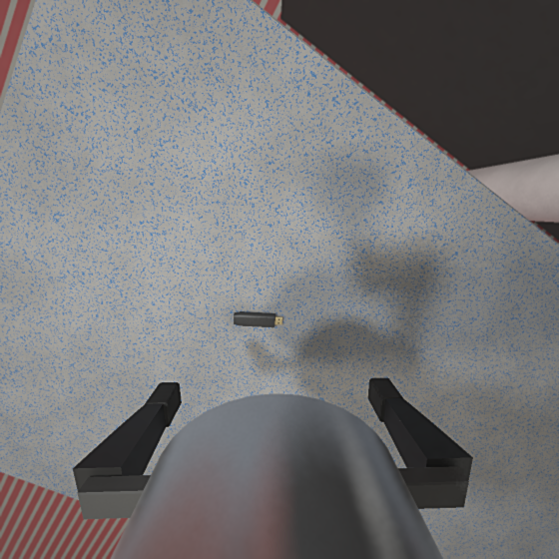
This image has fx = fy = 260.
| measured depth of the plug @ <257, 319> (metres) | 0.241 |
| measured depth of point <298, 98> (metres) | 0.201 |
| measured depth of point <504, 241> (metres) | 0.238 |
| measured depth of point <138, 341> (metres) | 0.252 |
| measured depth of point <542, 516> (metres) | 0.340 |
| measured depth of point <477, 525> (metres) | 0.340 |
